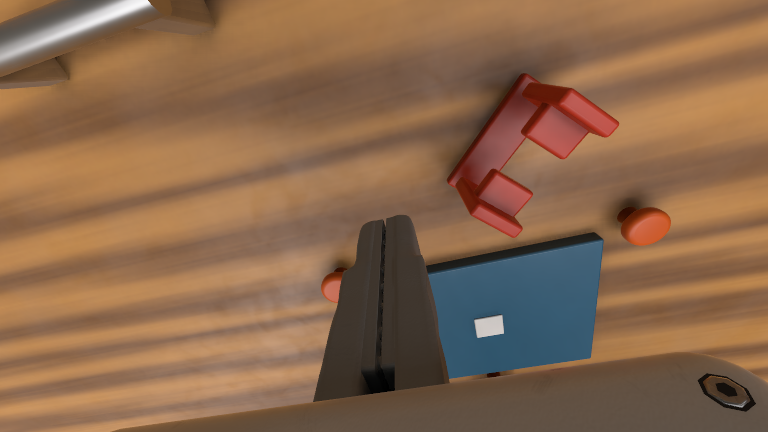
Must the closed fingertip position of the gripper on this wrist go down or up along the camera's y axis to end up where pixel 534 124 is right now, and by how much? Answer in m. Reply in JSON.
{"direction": "up", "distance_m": 0.044}

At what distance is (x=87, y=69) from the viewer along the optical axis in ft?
0.564

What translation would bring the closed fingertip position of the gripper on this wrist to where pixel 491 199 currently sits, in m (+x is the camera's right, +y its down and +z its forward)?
(0.053, -0.010, 0.004)

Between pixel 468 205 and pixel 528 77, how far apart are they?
8.4 cm

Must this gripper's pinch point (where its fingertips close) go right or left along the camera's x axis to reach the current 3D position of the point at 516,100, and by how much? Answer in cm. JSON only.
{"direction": "right", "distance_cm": 7.5}

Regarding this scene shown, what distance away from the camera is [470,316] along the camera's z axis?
9.79 inches

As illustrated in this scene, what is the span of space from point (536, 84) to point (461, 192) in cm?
6.4

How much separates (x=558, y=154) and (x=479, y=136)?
0.174 ft

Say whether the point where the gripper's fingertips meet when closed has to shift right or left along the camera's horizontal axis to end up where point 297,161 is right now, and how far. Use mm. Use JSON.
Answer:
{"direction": "left", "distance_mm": 63}

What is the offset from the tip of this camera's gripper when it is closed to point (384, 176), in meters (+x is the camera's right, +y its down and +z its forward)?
(-0.003, -0.029, 0.055)

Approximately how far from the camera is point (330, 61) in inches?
6.62

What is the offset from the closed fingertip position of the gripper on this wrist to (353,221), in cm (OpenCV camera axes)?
(-2.7, 0.3, 7.3)

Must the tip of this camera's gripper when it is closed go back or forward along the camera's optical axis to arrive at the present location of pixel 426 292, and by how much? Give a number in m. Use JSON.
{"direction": "back", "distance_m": 0.067}

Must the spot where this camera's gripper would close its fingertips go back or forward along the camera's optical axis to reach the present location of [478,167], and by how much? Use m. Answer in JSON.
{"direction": "forward", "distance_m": 0.043}

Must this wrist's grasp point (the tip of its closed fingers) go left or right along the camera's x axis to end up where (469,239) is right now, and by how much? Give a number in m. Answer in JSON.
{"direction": "right", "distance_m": 0.064}

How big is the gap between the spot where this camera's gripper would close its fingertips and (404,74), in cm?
9.0

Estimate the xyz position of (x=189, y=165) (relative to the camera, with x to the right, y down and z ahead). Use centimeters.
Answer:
(-13.5, -3.5, 20.0)

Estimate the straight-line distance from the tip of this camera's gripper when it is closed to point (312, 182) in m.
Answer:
0.084

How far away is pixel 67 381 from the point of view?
323 millimetres

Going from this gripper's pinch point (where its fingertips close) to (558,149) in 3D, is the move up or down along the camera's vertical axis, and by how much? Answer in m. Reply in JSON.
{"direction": "up", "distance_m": 0.033}
